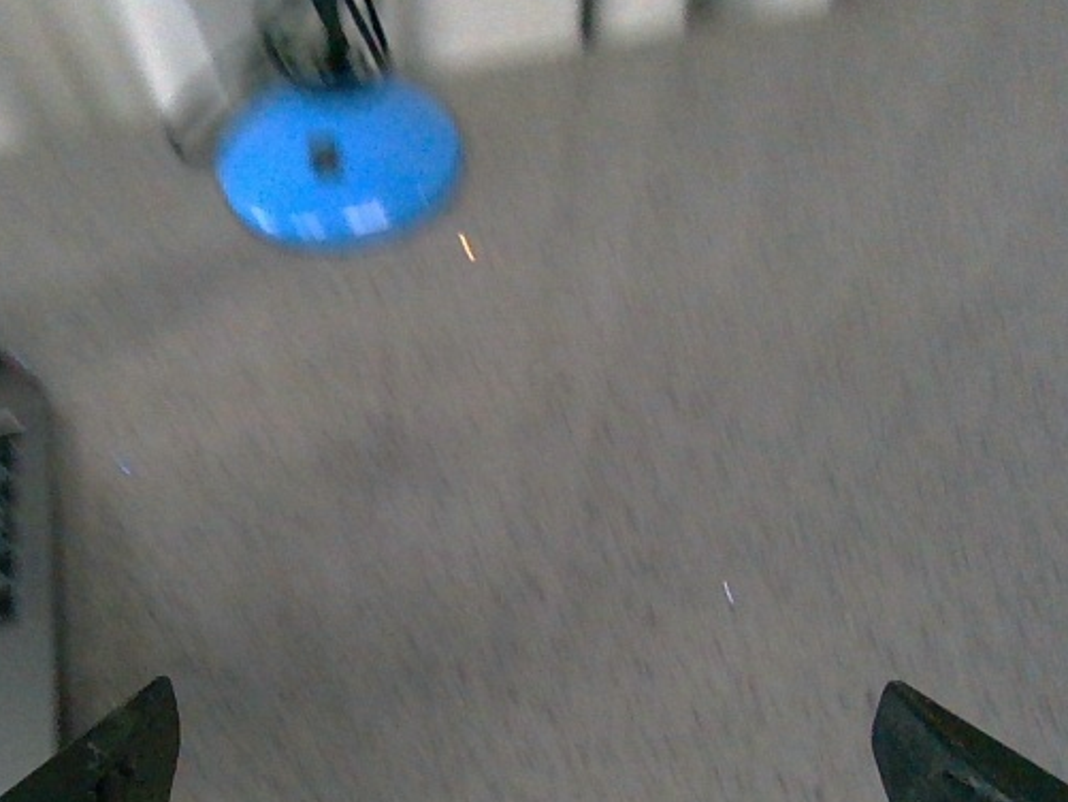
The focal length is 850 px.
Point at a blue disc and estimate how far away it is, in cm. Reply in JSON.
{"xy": [325, 169], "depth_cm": 44.1}
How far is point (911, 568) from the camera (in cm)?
33.8
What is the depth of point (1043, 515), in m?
0.347
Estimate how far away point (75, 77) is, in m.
0.504
